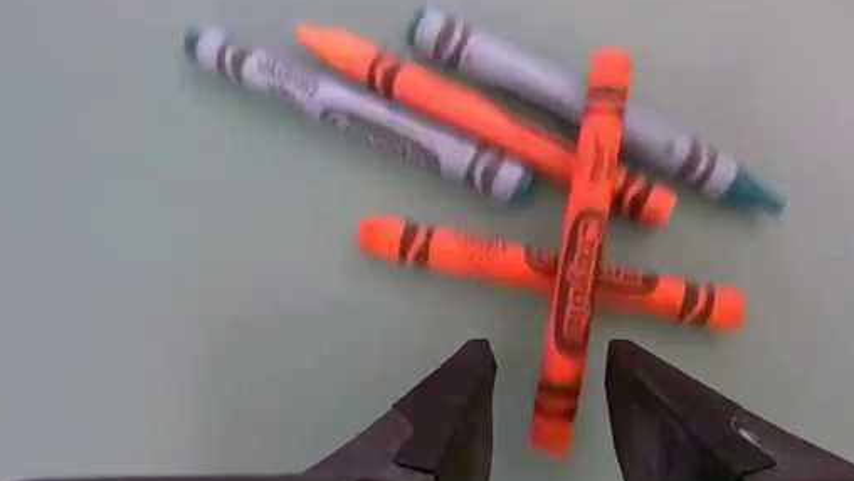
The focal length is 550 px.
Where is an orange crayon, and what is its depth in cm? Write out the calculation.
Position in the image: (570, 285)
Endpoints: (548, 452), (618, 49)
Size in the image = √((618 − 548)² + (452 − 49)²) = 409 px
Physical size ≈ 8.6 cm
Depth = focal length × physical size / size in the image = 550 × 8.6 / 409 = 11.6 cm
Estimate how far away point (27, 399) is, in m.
0.12
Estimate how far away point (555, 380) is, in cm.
10.7
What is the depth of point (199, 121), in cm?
12.6
